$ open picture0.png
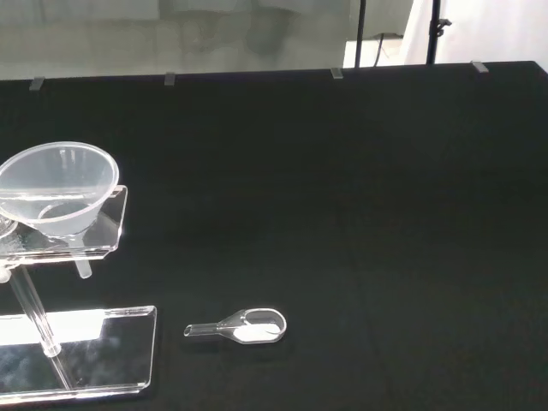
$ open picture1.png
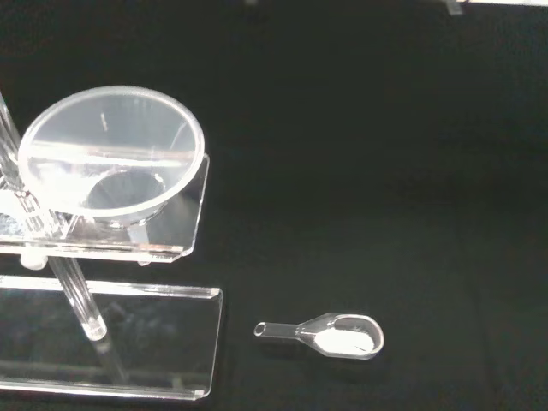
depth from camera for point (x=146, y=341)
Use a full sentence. Along the camera's viewing axis, point (x=146, y=341) is 17.1 inches out.
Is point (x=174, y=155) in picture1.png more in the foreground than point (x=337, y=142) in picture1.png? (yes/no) yes
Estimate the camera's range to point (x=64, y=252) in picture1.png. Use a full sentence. Point (x=64, y=252) in picture1.png is at a depth of 10.9 inches.
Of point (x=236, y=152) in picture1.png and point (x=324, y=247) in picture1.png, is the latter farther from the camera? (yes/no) no
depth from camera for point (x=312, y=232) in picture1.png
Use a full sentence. From where the picture was taken, point (x=312, y=232) in picture1.png is about 20.3 inches away.
